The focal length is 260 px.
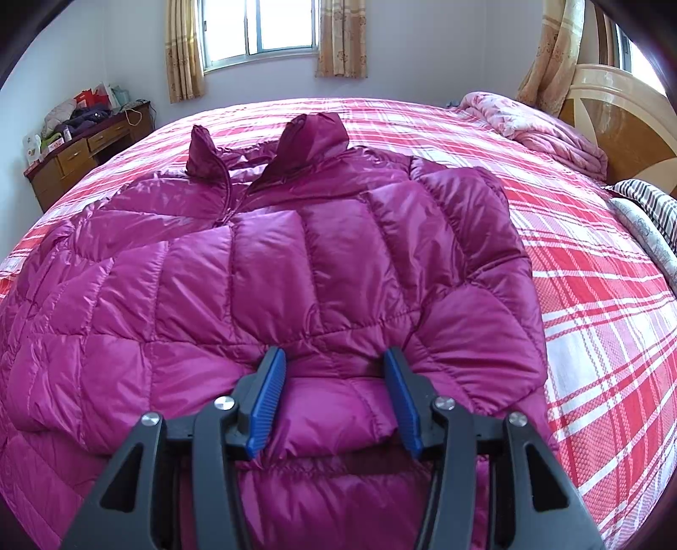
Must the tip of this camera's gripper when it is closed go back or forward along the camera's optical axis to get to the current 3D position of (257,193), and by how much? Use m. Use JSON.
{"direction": "forward", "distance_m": 0.083}

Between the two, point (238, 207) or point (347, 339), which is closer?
point (347, 339)

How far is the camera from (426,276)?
5.11 inches

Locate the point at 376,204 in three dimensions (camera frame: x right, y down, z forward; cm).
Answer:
(3.0, -5.6, 16.0)

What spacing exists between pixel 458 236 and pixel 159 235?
0.719 ft

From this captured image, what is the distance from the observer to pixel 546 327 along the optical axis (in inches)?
5.34

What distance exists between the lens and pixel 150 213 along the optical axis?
7.68 inches

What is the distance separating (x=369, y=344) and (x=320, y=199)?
0.123 m

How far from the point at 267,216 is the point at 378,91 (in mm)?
2039

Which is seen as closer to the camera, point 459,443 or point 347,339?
point 459,443

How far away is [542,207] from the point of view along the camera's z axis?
0.837 ft

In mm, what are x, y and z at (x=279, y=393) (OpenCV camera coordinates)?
(-21, 41, 96)

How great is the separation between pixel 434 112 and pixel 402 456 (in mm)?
1072

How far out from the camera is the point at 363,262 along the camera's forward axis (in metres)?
0.132

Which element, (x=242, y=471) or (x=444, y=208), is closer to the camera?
(x=242, y=471)

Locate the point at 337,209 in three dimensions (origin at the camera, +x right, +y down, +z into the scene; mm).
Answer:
(4, -51, 159)

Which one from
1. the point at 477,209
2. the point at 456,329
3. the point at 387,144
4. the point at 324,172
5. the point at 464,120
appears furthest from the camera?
the point at 464,120

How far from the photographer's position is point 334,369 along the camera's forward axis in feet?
0.358

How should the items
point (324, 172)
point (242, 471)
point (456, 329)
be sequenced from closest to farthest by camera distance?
point (242, 471) < point (456, 329) < point (324, 172)

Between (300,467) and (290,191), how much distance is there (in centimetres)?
19.3

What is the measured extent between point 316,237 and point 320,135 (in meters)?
0.126

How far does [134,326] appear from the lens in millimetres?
106

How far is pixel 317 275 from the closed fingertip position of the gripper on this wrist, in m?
0.045

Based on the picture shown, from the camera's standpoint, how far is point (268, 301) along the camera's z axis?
0.122 m

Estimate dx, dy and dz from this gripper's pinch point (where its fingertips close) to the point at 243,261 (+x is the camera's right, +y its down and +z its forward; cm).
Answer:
(-4.8, -5.2, 0.5)

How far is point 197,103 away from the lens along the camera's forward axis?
1.566 m

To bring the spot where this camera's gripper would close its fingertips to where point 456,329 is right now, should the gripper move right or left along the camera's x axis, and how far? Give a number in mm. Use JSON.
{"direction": "right", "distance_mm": 57}
